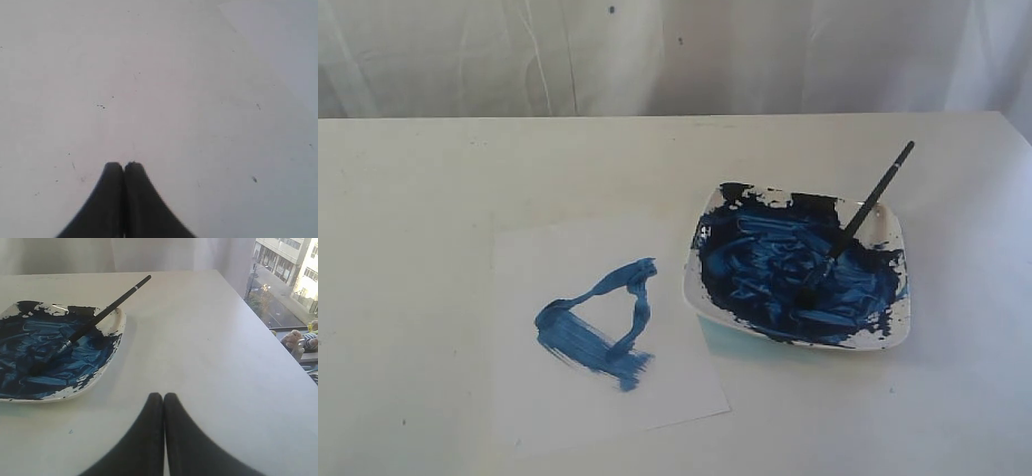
Is the paper at pixel (293, 36) found on the right side of the jaws from the camera's view? Return a boolean.
=> True
remaining end effector advance to the paper at pixel (293, 36)? I need it in cm.
=> 24.4 centimeters.
